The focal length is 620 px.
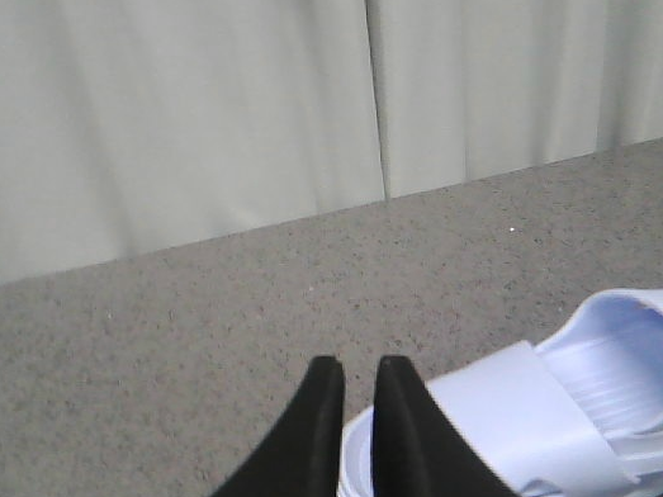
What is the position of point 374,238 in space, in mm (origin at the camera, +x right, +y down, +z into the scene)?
(40, -9, 572)

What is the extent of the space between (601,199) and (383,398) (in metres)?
0.574

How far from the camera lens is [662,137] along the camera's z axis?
72.3cm

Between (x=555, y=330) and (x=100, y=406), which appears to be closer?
(x=100, y=406)

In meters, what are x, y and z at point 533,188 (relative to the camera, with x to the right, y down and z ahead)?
(0.208, -0.062, 0.635)

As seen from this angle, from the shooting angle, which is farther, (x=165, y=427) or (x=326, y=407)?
(x=165, y=427)

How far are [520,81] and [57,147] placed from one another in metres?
0.442

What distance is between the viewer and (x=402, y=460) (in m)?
0.081

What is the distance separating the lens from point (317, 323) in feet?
1.545

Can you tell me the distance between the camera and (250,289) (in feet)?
1.691

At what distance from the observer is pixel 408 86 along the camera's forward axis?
581mm

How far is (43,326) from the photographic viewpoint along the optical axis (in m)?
0.494

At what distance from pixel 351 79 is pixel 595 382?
33.7 centimetres

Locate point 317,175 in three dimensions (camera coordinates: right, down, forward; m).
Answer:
(-0.013, -0.071, 0.602)

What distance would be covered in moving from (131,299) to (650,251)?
433 mm

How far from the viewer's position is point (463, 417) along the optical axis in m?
0.312

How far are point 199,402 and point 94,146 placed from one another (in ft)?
0.796

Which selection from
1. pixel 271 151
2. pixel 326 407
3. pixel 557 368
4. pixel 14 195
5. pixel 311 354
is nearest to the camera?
pixel 326 407

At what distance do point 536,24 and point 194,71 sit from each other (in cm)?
33.9

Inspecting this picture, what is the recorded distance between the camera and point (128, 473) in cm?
37.1

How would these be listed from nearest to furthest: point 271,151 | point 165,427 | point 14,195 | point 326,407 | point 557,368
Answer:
point 326,407 < point 557,368 < point 165,427 < point 14,195 < point 271,151

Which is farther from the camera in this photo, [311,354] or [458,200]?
[458,200]

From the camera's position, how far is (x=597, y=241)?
0.541 meters
